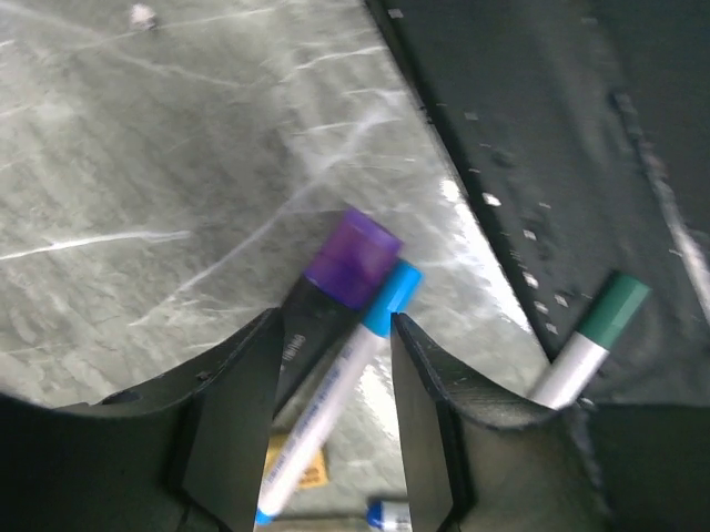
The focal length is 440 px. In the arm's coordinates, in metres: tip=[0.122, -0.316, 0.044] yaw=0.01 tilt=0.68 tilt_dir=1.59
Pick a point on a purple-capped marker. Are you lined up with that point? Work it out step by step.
Purple-capped marker: pixel (348, 270)
Spot straight below the gripper: (338, 306)
Gap right in the image ~ 0.003 m
Gap up in the image ~ 0.014 m
Image right, in the arm's axes = (cos(yaw), sin(yaw)) = (cos(0.01), sin(0.01)) = (1.000, 0.010)
Image up, in the arm's axes = (-sin(yaw), cos(yaw)) = (-0.010, 1.000)
Move = gap right * image right + gap up * image up = 0.003 * (1.000, 0.010) + 0.014 * (-0.010, 1.000) = (0.003, 0.014) m
Goal = tip + move = (0.122, -0.316) + (0.003, 0.014) = (0.125, -0.302) m
Distance to move = sqrt(0.003**2 + 0.014**2) = 0.014 m
Lined up (within 0.02 m)? 0.014 < 0.02, so yes
